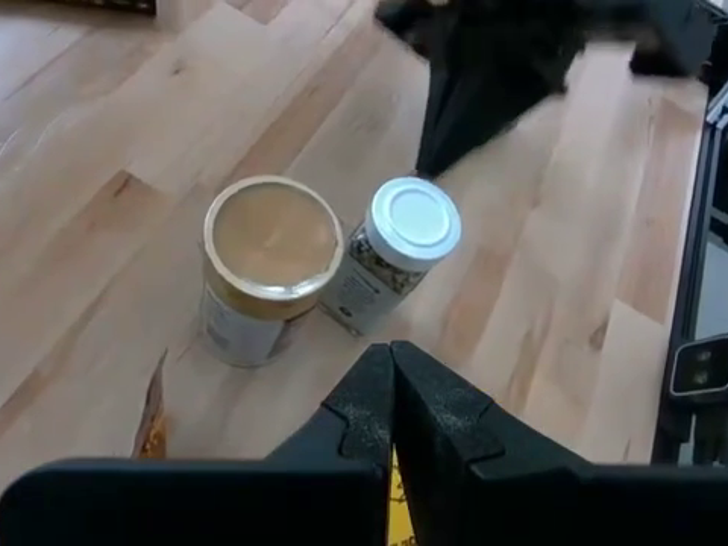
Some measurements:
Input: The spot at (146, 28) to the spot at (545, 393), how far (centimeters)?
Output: Straight line: 39.3 cm.
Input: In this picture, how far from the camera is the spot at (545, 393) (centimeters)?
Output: About 33.8 cm.
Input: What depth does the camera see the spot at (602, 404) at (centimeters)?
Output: I'd say 34.9 cm.
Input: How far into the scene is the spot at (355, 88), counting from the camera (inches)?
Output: That's 15.8 in.
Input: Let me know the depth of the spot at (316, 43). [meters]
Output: It's roughly 0.410 m from the lens.
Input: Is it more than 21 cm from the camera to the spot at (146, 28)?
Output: yes
